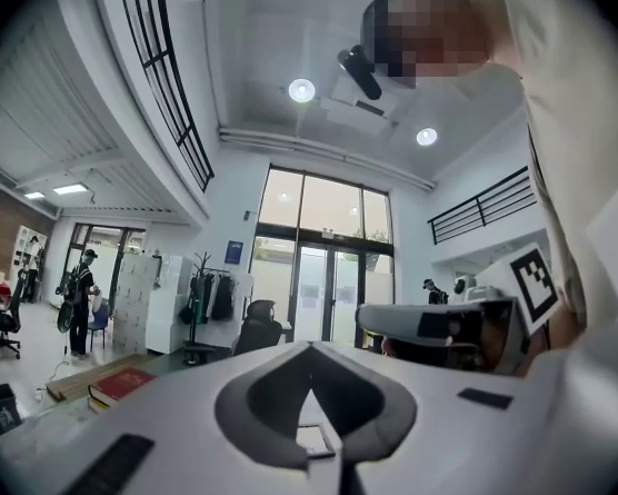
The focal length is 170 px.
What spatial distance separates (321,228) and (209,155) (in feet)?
10.33

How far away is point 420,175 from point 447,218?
1.70 metres

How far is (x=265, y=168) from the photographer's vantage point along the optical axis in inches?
154.88

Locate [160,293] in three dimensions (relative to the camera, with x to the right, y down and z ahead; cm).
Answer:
(-247.5, 71.9, 220.6)

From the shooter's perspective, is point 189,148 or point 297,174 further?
point 297,174

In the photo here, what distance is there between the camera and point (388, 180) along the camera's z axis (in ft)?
15.09

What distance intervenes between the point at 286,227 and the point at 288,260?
29.86 inches

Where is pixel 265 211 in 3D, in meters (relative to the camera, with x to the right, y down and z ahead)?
(-1.016, -0.831, 3.803)

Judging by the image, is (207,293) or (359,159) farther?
(359,159)

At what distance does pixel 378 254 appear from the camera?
410.4 cm

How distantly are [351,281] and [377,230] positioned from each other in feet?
5.30

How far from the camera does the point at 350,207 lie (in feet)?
14.40

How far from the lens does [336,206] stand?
4.29m

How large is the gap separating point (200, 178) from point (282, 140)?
2095 millimetres

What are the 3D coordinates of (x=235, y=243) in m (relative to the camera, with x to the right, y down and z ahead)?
(-1.468, -0.099, 3.190)

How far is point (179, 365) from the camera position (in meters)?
1.74

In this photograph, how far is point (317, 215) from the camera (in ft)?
13.39

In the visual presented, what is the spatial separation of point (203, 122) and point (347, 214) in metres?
3.89

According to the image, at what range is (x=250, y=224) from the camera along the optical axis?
3.41 meters

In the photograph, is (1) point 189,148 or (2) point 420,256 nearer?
(1) point 189,148

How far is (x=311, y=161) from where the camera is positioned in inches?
163.69
